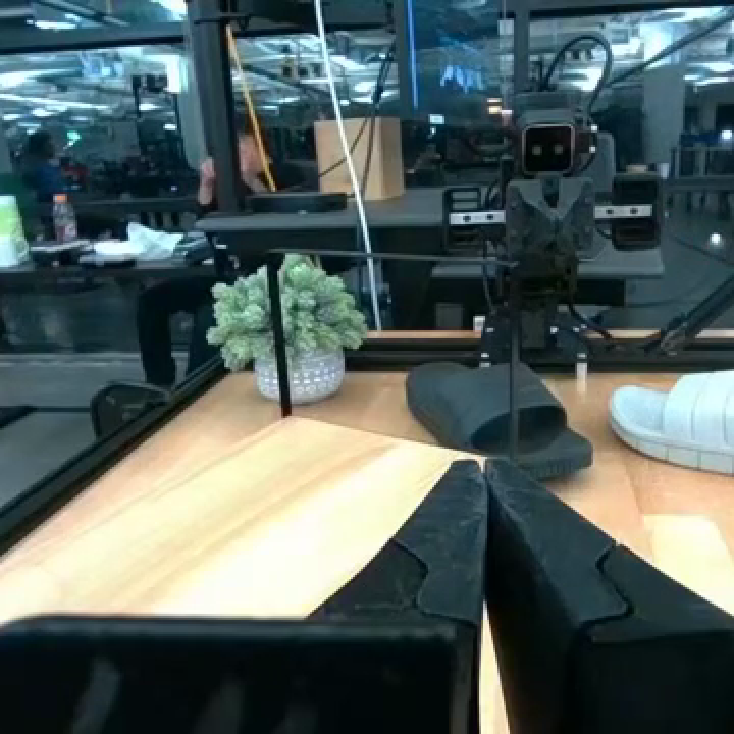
how far in front of the tool tip is the black slide at [459, 404], along the approach
Measure in centimetres.
Answer:
40.7 cm
